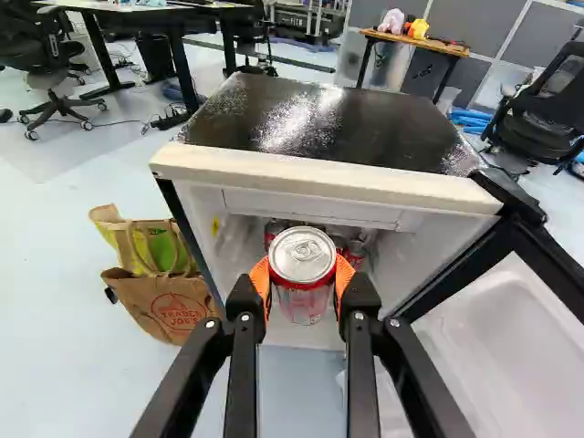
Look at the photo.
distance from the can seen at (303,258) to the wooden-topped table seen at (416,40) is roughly 282.3 cm
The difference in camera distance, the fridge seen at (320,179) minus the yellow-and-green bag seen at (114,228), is -56.6 cm.
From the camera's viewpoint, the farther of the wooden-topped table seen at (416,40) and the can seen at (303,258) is the wooden-topped table.
